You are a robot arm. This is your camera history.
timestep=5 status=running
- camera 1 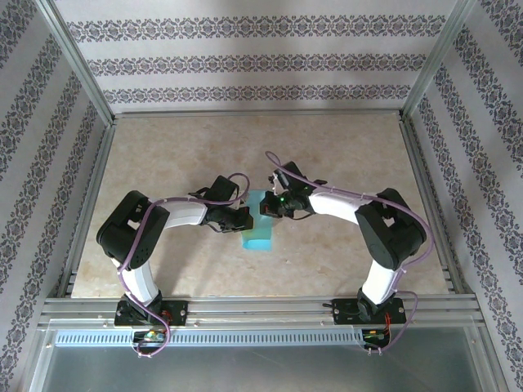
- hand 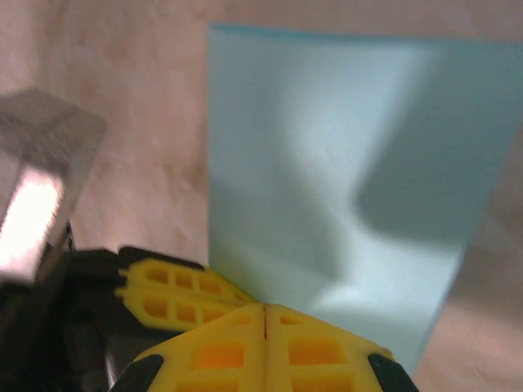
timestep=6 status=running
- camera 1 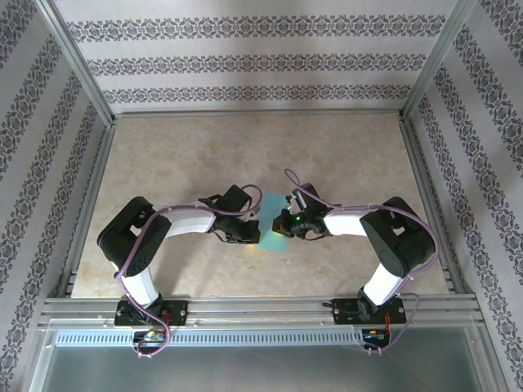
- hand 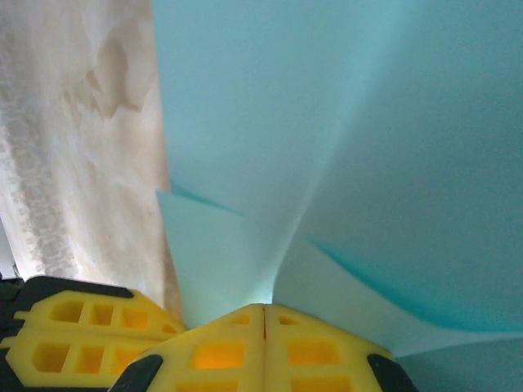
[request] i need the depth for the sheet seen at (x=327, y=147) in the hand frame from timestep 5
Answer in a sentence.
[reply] The camera sees the sheet seen at (x=327, y=147) in the hand frame from timestep 5 at a depth of 11.6 cm.
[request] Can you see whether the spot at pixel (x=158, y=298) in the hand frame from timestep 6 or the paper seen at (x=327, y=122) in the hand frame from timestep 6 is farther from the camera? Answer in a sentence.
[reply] Between the spot at pixel (x=158, y=298) in the hand frame from timestep 6 and the paper seen at (x=327, y=122) in the hand frame from timestep 6, the more distant from the lens is the spot at pixel (x=158, y=298) in the hand frame from timestep 6.
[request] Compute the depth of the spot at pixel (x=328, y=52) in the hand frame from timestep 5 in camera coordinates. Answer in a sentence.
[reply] The spot at pixel (x=328, y=52) in the hand frame from timestep 5 sits 10.9 cm from the camera.
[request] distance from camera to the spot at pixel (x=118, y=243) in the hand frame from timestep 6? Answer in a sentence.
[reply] The depth of the spot at pixel (x=118, y=243) in the hand frame from timestep 6 is 16.7 cm.
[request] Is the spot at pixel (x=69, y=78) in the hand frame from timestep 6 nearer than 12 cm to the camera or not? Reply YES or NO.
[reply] NO
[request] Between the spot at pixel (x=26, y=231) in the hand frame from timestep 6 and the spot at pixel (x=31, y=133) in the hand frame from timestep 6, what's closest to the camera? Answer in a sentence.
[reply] Looking at the spot at pixel (x=26, y=231) in the hand frame from timestep 6 and the spot at pixel (x=31, y=133) in the hand frame from timestep 6, the camera sits closer to the spot at pixel (x=31, y=133) in the hand frame from timestep 6.
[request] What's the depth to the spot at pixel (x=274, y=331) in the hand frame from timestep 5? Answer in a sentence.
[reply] The spot at pixel (x=274, y=331) in the hand frame from timestep 5 sits 7.4 cm from the camera.
